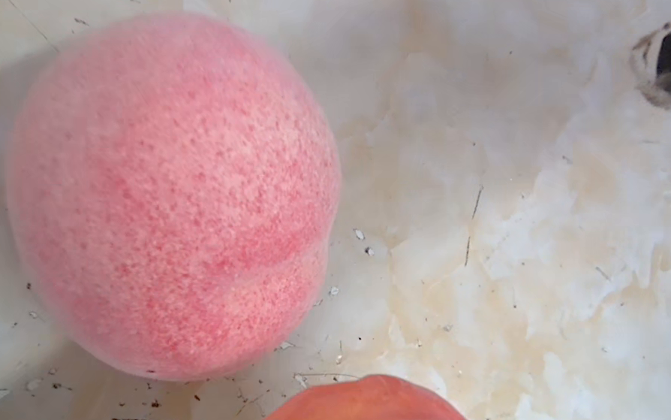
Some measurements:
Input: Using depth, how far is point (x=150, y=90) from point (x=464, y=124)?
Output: Approximately 156 millimetres
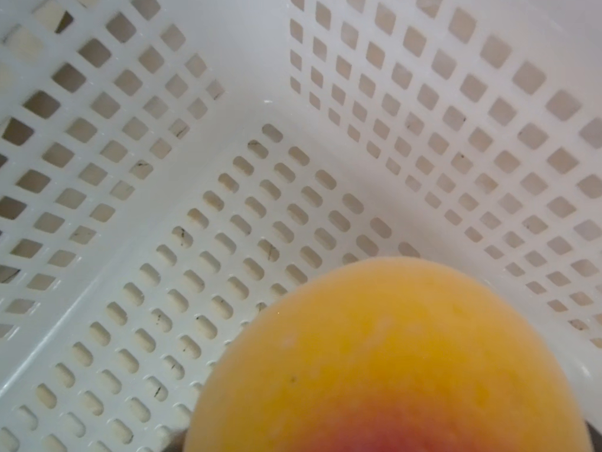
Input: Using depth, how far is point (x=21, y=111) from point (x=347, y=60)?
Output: Approximately 97 millimetres
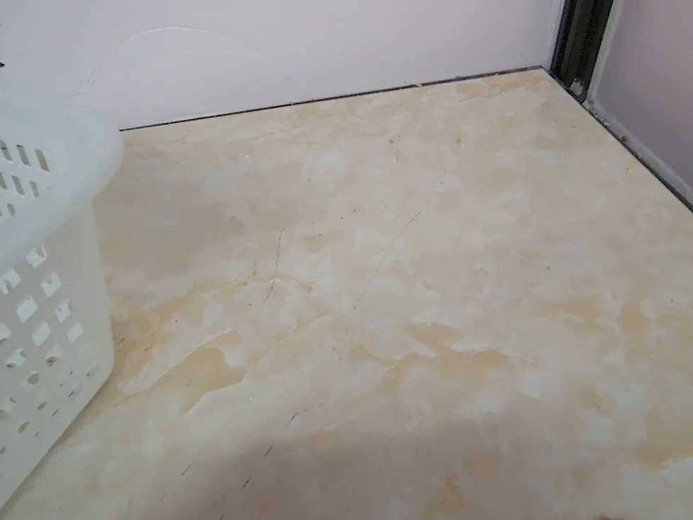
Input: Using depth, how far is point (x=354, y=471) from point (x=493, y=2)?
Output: Approximately 399 millimetres
